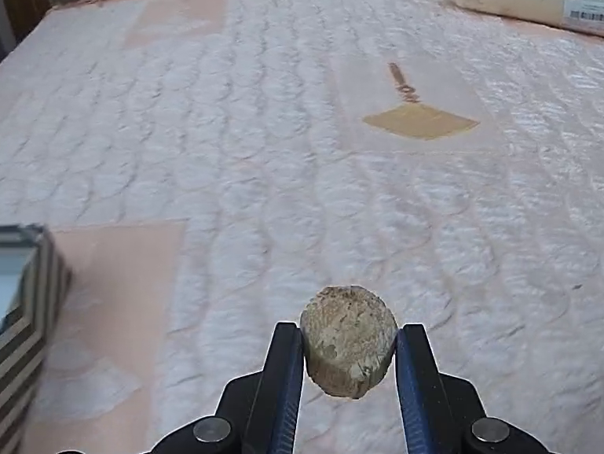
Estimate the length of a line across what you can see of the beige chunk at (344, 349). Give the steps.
Real span ≈ 2.9 cm
Endpoints: (338, 396), (353, 286)
Span in the image = √((353 − 338)² + (396 − 286)²) = 111 px
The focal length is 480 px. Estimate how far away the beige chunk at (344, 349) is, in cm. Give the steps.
Distance from the camera = focal length × real span ÷ span in the image = 480 × 2.9 ÷ 111 = 12.5 cm
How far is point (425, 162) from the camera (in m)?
0.280
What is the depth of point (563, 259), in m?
0.226
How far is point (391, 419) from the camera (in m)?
0.171
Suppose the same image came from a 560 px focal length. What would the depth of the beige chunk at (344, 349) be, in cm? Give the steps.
Distance from the camera = focal length × real span ÷ span in the image = 560 × 2.9 ÷ 111 = 14.6 cm
